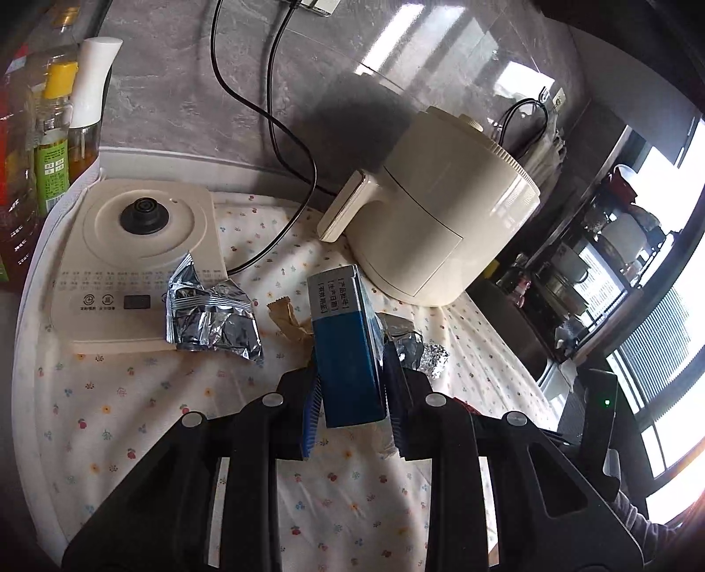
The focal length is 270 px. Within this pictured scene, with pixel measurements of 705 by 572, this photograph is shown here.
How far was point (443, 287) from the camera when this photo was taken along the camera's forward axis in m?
0.383

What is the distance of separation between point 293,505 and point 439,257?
12.29 inches

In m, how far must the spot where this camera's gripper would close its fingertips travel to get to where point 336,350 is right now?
0.033

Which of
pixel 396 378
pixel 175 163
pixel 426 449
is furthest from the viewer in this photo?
pixel 175 163

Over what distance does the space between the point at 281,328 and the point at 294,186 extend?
26.6cm

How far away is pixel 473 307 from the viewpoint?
0.516 m

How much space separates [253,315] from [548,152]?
806mm

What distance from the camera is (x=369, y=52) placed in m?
0.293

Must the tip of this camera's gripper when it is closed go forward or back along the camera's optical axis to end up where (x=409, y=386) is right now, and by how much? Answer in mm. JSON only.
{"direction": "back", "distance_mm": 46}

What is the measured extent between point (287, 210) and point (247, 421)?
0.353 metres

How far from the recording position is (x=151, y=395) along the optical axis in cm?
14.4

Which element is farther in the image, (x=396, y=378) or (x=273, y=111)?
(x=273, y=111)

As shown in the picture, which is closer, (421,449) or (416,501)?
(421,449)

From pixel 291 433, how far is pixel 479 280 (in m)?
0.775

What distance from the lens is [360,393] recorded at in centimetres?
9.1

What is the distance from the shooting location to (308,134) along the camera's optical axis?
371mm

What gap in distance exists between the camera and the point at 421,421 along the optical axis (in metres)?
0.069

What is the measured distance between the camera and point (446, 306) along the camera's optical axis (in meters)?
0.464

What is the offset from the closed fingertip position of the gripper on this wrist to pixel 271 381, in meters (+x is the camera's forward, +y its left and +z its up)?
(0.081, 0.068, -0.050)

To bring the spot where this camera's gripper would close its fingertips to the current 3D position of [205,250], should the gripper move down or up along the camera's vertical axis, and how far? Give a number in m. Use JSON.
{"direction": "up", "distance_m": 0.066}

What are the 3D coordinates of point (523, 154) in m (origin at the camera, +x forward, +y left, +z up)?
(0.570, -0.465, 0.346)

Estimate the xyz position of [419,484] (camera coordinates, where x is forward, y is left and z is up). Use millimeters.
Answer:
(196, -63, -191)

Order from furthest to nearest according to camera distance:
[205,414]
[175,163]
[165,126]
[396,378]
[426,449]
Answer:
[175,163] > [165,126] > [205,414] > [396,378] > [426,449]

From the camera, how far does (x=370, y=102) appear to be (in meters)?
0.365

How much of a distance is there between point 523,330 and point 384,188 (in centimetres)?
63.2

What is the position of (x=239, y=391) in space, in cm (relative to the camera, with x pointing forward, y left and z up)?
(18.9, 9.0, -8.7)

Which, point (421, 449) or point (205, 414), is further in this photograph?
point (205, 414)
